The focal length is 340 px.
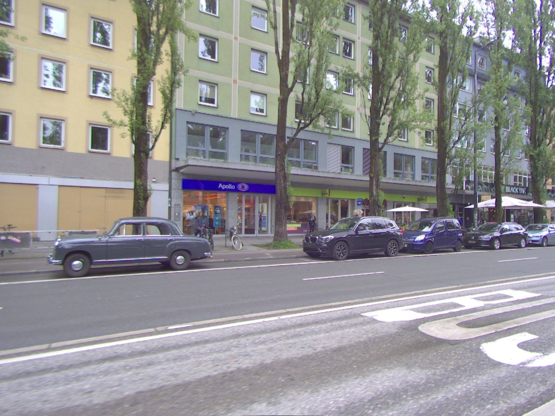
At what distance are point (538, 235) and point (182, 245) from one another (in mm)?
21741

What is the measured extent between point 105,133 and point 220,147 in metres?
6.77

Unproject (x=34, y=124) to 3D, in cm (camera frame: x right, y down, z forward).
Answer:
(-1252, -416, 1789)

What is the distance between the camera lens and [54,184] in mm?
18186

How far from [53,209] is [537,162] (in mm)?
38165

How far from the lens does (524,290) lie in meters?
6.33

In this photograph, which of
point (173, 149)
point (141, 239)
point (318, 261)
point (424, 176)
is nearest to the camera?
point (141, 239)

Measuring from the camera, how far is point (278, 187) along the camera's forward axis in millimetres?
18062

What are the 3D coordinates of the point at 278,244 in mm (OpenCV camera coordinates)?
(40, 1820, 17479)

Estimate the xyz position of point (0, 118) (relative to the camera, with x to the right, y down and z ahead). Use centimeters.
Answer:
(-1606, -499, 2019)

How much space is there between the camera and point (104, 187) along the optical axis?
19319 millimetres

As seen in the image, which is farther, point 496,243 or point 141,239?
point 496,243

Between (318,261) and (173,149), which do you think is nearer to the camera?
(318,261)

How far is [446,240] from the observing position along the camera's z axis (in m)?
17.0

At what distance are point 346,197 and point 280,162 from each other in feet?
36.4

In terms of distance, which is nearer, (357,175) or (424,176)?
(357,175)

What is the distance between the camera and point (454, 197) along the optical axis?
34.5 meters

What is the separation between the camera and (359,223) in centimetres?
1430

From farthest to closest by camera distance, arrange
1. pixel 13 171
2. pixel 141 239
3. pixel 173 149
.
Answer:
pixel 173 149
pixel 13 171
pixel 141 239

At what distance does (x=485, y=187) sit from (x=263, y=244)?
28450mm

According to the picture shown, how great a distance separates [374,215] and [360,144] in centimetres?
900

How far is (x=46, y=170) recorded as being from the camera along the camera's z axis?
711 inches

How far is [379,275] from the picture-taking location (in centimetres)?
869
